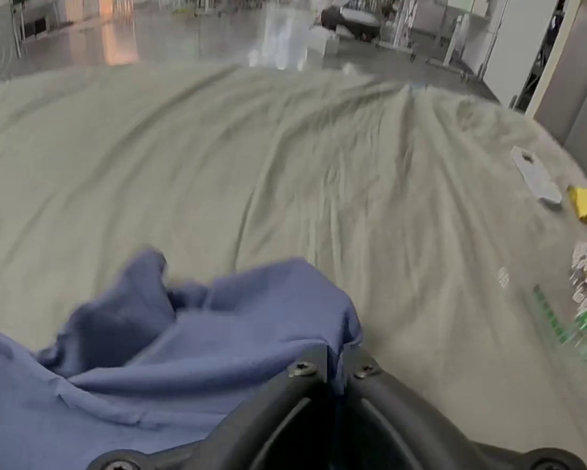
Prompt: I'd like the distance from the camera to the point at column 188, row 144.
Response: 375 mm

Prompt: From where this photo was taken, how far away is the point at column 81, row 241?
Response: 259 mm

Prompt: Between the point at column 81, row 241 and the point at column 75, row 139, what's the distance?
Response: 233 mm

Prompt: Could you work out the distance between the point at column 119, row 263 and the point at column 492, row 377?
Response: 328 mm

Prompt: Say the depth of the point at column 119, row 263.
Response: 247 mm

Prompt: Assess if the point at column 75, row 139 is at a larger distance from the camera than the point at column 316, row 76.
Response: no

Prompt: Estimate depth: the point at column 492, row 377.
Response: 186 mm

